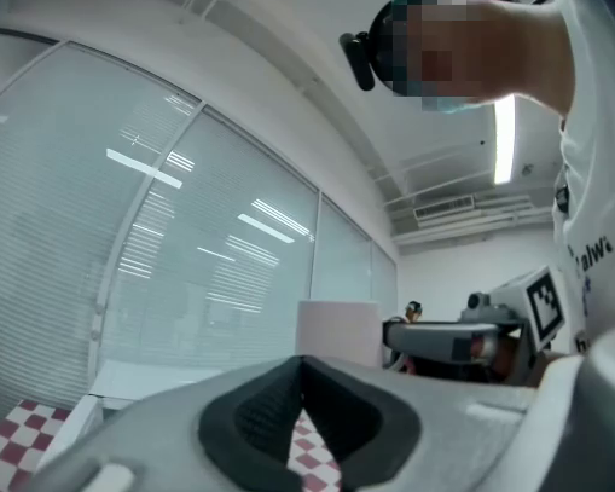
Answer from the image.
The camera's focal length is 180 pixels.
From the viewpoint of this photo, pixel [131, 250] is 22.0 in away.
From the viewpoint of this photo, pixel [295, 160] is 63.1 in away.
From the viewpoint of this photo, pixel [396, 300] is 124.9 in away.
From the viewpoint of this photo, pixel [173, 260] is 27.4 in away.
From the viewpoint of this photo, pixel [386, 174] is 119.5 in away.
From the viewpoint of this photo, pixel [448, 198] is 110.9 in away.
